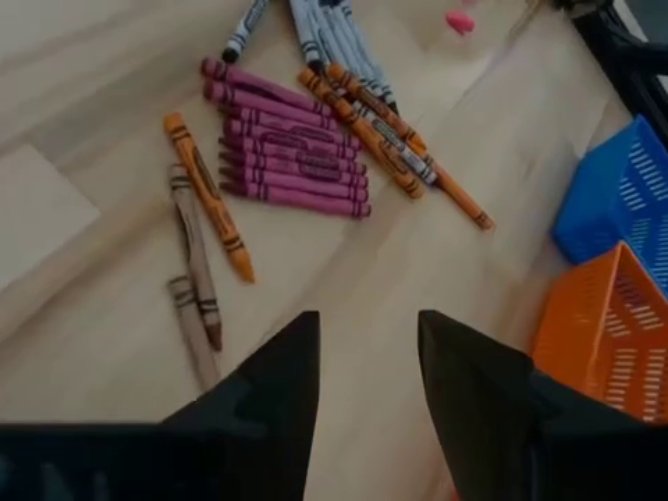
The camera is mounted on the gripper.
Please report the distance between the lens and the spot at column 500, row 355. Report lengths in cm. In camera coordinates, the spot at column 500, row 355 has a depth of 8.0 cm.
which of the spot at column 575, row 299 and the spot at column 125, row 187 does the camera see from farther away In terms of distance to the camera, between the spot at column 575, row 299 and the spot at column 125, row 187 the larger belongs to the spot at column 575, row 299.
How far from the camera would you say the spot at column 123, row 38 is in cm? The camera sees the spot at column 123, row 38 at a depth of 22.4 cm.
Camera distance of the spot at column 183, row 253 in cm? The spot at column 183, row 253 lies at roughly 21.5 cm from the camera.
